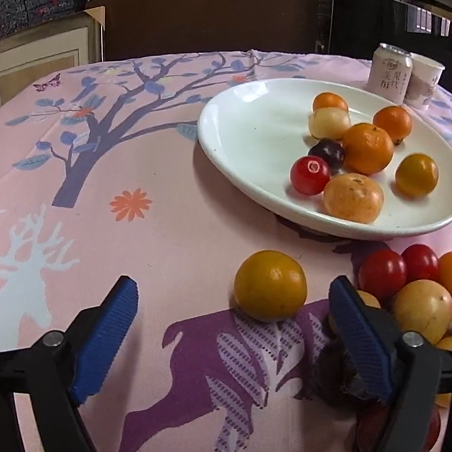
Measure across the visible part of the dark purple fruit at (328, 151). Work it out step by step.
Actual span ~ 2.7 cm
Edge pixels: (316, 143), (343, 162)
Span in the image = sqrt((343 - 316)**2 + (162 - 143)**2) = 33 px
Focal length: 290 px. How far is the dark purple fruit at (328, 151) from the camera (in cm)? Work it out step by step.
Depth = focal length * actual span / span in the image = 290 * 2.7 / 33 = 23.7 cm
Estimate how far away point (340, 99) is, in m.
0.287
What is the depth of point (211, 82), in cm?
38.9
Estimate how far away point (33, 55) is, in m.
0.841
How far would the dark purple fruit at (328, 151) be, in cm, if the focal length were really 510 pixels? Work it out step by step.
Depth = focal length * actual span / span in the image = 510 * 2.7 / 33 = 41.7 cm
